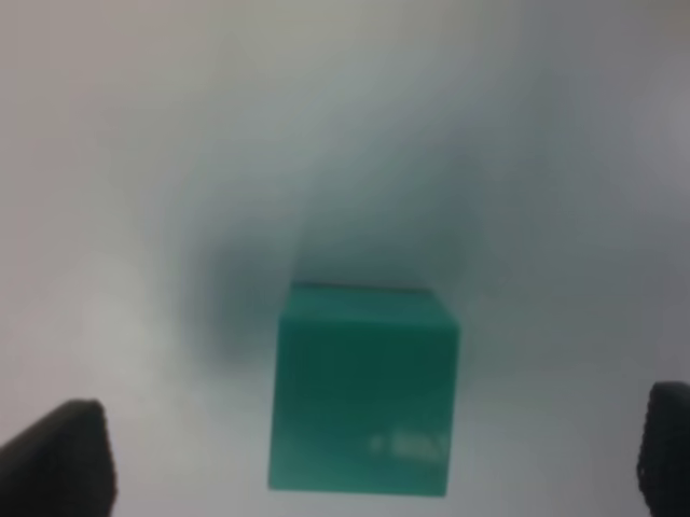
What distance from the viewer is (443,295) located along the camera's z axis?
0.166 metres

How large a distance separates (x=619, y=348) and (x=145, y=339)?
0.394 ft

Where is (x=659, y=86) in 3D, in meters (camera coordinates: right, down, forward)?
(0.076, -0.042, 0.161)

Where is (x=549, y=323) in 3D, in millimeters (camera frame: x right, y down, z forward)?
(52, 16, 169)

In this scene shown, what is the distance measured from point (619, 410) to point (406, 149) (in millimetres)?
88

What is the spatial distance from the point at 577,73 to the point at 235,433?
0.123 meters

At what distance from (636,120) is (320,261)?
0.278ft

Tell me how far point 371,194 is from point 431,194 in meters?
0.015

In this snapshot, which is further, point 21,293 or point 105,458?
point 21,293

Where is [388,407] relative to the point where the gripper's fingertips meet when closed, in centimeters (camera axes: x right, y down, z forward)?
(0.6, 0.1, 1.5)

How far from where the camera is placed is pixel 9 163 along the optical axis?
153mm

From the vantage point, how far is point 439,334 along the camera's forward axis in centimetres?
13.5

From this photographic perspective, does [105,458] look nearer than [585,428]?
Yes

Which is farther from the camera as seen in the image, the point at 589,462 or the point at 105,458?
the point at 589,462

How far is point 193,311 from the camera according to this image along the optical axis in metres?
0.163

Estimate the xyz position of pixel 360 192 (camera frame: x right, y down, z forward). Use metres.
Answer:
(0.003, -0.017, 0.162)

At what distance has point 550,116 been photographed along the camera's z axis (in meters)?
0.161

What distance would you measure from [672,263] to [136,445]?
0.142m

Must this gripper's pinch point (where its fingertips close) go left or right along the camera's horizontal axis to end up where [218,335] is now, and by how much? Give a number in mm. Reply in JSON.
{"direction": "left", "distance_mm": 35}

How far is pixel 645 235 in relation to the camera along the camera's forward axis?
0.167 meters

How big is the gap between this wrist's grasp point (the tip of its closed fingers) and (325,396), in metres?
0.016

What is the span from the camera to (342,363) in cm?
13.4

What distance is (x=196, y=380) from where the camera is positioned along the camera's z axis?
165mm

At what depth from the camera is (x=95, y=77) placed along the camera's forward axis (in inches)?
5.95
